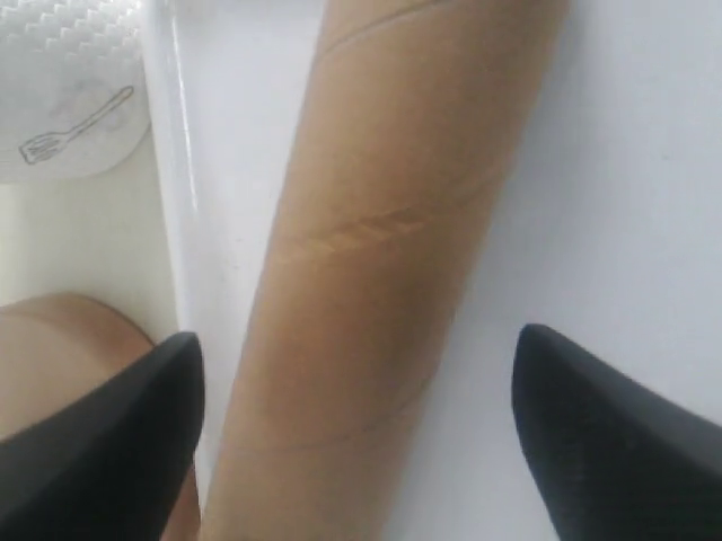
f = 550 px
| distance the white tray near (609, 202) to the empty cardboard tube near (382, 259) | 6.5 centimetres. |
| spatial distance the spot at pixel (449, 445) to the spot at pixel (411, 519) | 3.0 centimetres. |
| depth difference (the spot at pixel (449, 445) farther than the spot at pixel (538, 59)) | 5.6 centimetres. |
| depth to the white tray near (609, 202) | 13.9 centimetres. |
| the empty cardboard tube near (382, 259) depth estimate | 11.2 centimetres. |
